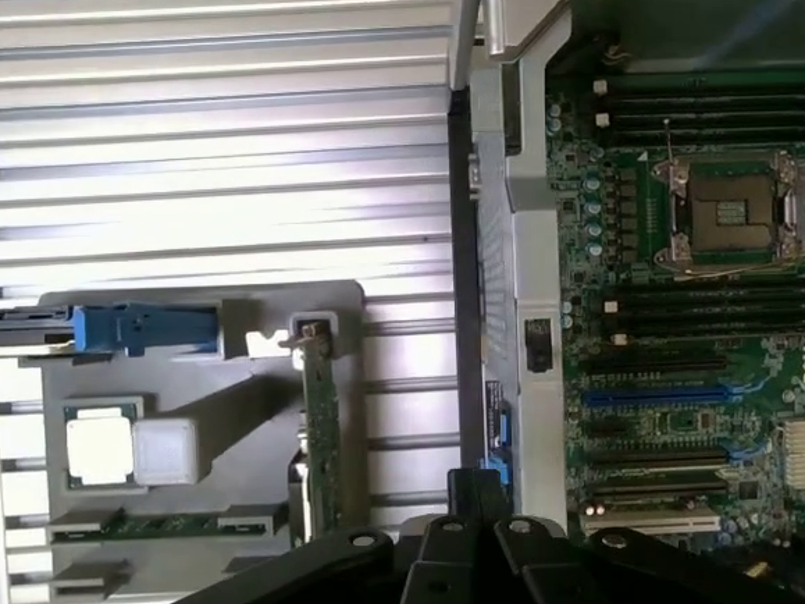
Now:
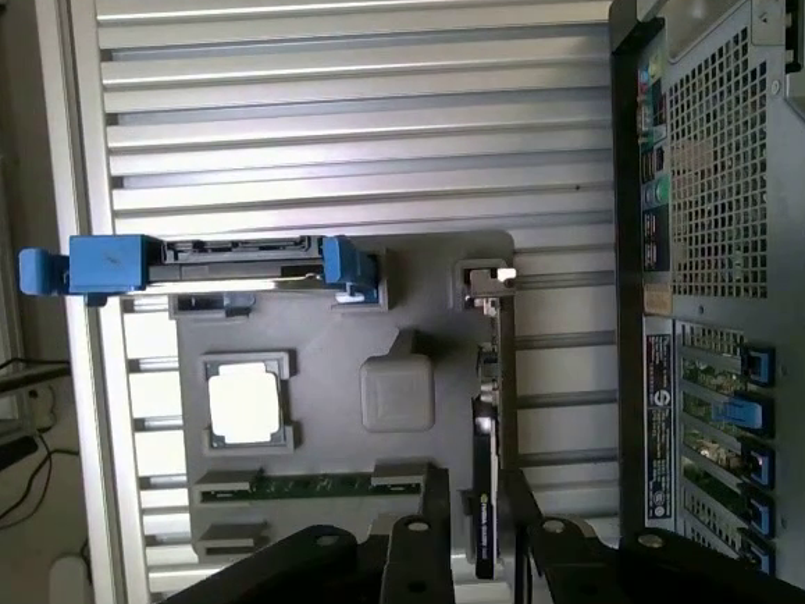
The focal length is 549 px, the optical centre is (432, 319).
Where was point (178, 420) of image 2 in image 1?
[44, 462]
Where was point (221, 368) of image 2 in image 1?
[79, 412]
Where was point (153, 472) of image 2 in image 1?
[21, 512]
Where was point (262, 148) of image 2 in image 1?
[129, 202]
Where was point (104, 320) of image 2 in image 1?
out of view
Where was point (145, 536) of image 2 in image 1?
[10, 575]
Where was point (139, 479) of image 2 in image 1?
[6, 519]
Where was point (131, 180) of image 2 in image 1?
[6, 231]
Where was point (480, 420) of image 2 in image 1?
[297, 467]
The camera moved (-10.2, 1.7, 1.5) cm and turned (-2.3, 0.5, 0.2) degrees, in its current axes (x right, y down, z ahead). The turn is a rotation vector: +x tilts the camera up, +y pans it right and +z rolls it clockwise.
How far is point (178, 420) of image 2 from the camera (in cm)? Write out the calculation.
Match in image 1: (44, 462)
Lens distortion: small
Without the rotation = (44, 462) rotated by (2.3, -0.5, -0.2) degrees = (41, 441)
Shift in x = 41 - 178 = -137 px
Pixels from centre = 41 - 432 = -391 px
Depth = (focal length × move right - pixels from centre × move ahead) / shift = (549 × (-10.2) - (-391) × 1.5) / (-137) = (-5599.8 - (-586.5)) / (-137) = -5013.3 / (-137) = 36.6 cm
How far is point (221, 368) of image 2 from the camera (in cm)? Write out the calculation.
Match in image 1: (79, 412)
Lens distortion: small
Without the rotation = (79, 412) rotated by (2.3, -0.5, -0.2) degrees = (75, 391)
Shift in x = 75 - 221 = -146 px
Pixels from centre = 75 - 432 = -357 px
Depth = (focal length × move right - pixels from centre × move ahead) / shift = (549 × (-10.2) - (-357) × 1.5) / (-146) = (-5599.8 - (-535.5)) / (-146) = -5064.3 / (-146) = 34.7 cm
